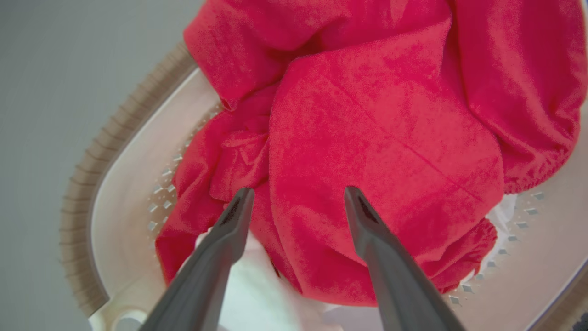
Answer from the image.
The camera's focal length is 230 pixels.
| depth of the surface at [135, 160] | 135 millimeters |
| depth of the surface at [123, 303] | 122 millimeters |
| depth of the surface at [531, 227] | 140 millimeters |
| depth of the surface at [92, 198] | 118 millimeters |
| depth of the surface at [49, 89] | 245 millimeters |
